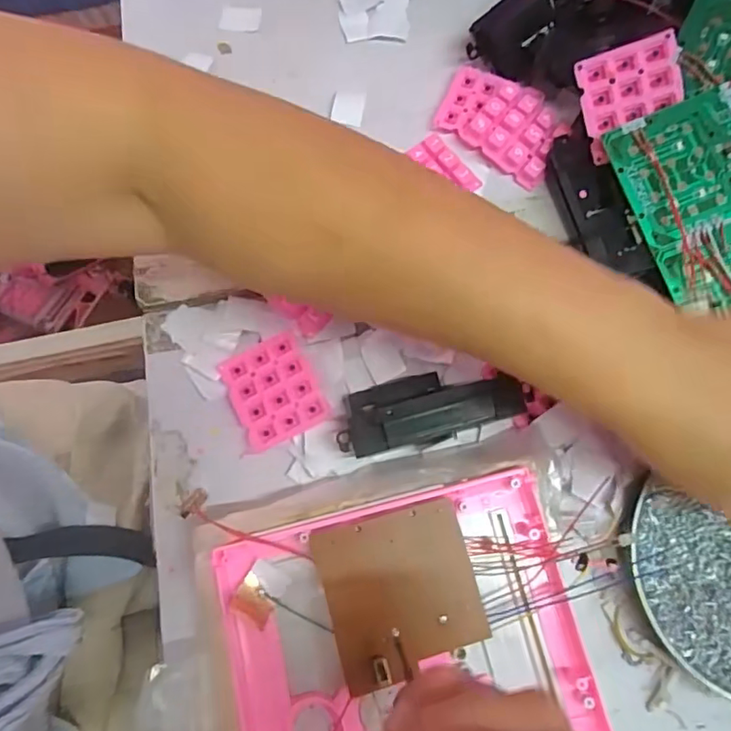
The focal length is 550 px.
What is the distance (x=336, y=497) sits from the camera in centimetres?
28.5

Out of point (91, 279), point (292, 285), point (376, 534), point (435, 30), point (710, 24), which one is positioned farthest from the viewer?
point (91, 279)

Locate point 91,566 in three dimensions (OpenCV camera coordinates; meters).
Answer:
(-0.179, 0.131, 0.362)

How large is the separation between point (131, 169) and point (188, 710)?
245 mm

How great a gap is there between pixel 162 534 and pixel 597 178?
1.061ft

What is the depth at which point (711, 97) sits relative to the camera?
295 millimetres

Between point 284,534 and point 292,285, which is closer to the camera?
point 292,285

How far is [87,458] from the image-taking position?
0.399 meters

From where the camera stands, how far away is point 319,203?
206 millimetres

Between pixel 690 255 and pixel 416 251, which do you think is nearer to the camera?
pixel 416 251

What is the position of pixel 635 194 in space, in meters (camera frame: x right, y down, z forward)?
(0.149, -0.095, 0.298)

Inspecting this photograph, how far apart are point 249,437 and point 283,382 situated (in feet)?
0.121

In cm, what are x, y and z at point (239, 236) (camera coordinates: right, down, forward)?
(-5.0, -5.1, 21.5)

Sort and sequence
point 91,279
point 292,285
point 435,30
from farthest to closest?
point 91,279
point 435,30
point 292,285

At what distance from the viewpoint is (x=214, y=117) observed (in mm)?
205

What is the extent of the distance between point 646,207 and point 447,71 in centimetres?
16.8

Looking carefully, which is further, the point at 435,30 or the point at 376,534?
the point at 435,30

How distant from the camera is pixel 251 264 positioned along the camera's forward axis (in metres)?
0.222

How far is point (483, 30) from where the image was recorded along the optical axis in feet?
1.138

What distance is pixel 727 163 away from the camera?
0.954 feet

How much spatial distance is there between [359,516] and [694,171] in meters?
0.258

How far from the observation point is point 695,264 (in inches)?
11.49

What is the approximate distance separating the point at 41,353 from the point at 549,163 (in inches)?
22.13
